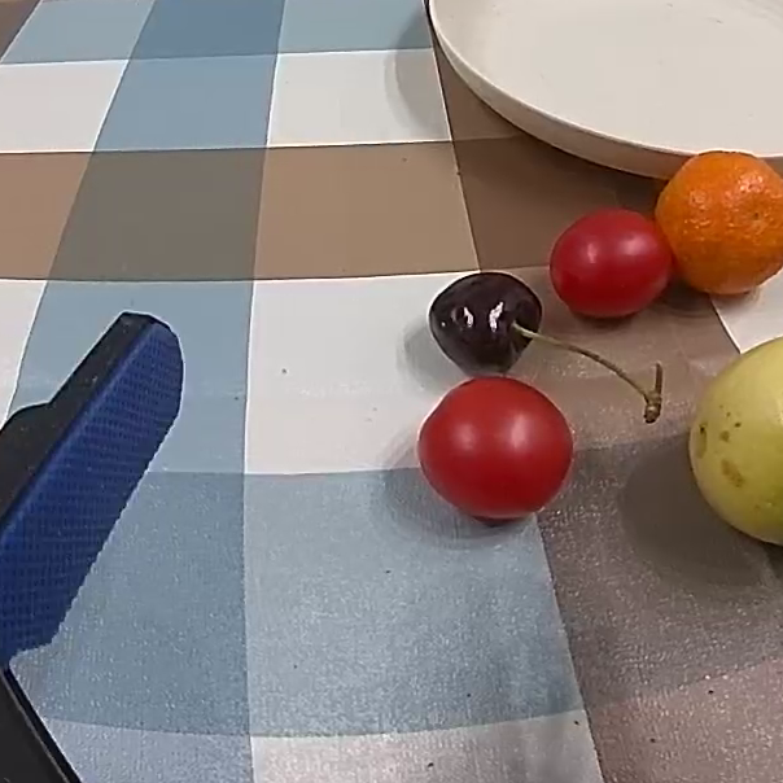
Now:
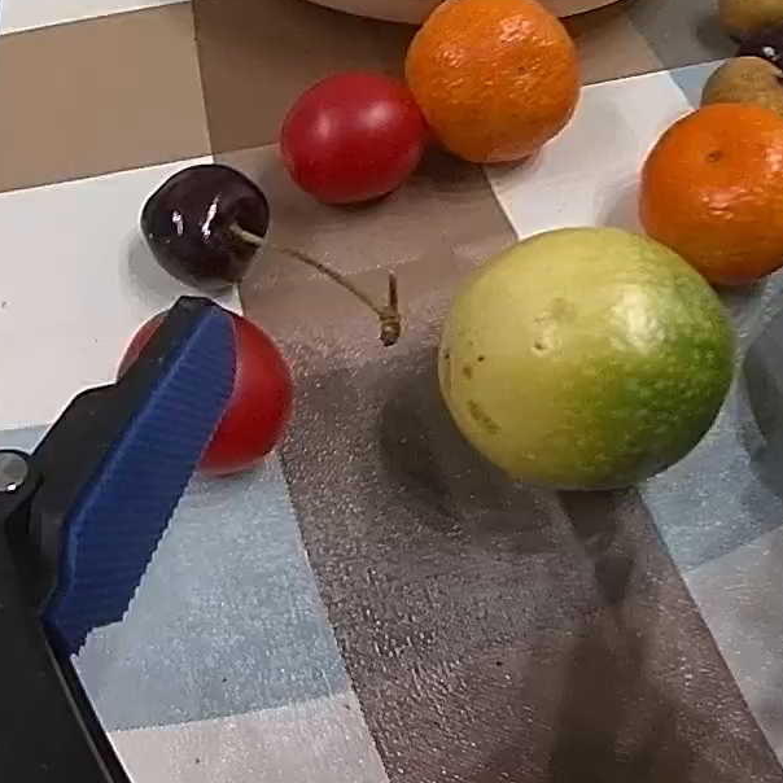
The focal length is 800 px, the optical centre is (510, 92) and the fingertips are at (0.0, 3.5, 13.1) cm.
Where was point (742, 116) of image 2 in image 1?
out of view
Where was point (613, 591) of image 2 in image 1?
out of view
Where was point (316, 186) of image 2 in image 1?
[578, 300]
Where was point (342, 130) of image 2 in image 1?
[605, 255]
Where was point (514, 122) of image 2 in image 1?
[745, 259]
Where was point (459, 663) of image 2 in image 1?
[677, 691]
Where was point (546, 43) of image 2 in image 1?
[775, 196]
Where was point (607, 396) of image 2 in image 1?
out of view
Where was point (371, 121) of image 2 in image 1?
[629, 250]
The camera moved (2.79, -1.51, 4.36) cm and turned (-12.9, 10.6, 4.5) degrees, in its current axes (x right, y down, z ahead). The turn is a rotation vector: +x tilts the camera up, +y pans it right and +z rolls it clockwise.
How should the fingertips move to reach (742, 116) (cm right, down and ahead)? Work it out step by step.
Match in image 1: out of view, so can't triangulate
Estimated depth ≈ 19.1 cm
Right of the camera ≈ 5.7 cm
Down from the camera ≈ 0.6 cm
Offset = (right, down, depth) − fingertips = (5.7, 0.6, 19.1) − (0.0, 3.5, 13.1) = (5.7, -2.9, 6.0) cm
Between the fingers? no
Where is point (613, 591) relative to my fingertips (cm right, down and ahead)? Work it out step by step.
Match in image 1: out of view, so can't triangulate
Estimated depth ≈ 14.2 cm
Right of the camera ≈ 2.1 cm
Down from the camera ≈ 10.4 cm
Offset = (right, down, depth) − fingertips = (2.1, 10.4, 14.2) − (0.0, 3.5, 13.1) = (2.1, 6.9, 1.1) cm
Between the fingers? no
